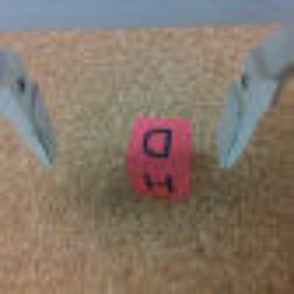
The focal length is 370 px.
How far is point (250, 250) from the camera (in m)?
0.207
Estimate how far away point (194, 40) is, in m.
0.309
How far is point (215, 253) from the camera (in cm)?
20.8
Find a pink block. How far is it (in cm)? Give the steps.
Location: (159, 159)
Edges: (155, 193), (162, 119)
Apparent span = √((162 - 155)² + (193 - 119)²) = 74 px
True span ≈ 4.4 cm
Depth = focal length × true span / apparent span = 370 × 4.4 / 74 = 22.0 cm
